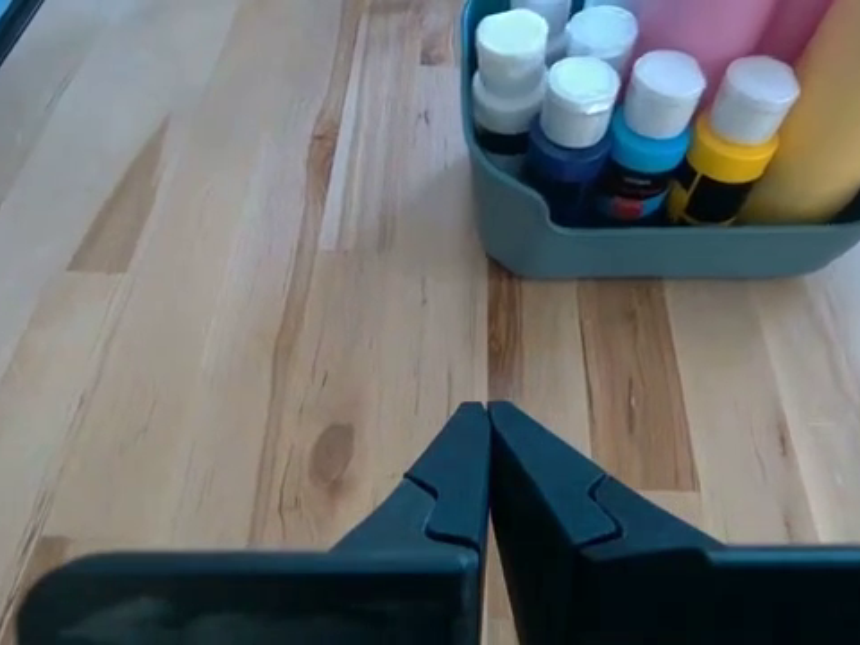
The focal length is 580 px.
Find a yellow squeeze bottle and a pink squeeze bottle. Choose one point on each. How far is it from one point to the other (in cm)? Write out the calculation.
Yellow squeeze bottle: pixel (733, 151), depth ≈ 22.9 cm
Pink squeeze bottle: pixel (701, 27), depth ≈ 22.7 cm
Gap in the image plane ≈ 5.0 cm
Depth gap = 22.9 - 22.7 = 0.2 cm
Straight-line distance = sqrt(gap in the image plane^2 + depth gap^2) = sqrt(5.0^2 + 0.2^2) = 5.0 cm
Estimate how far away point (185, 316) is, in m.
0.278
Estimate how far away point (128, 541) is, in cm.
22.5
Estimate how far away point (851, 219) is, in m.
0.261
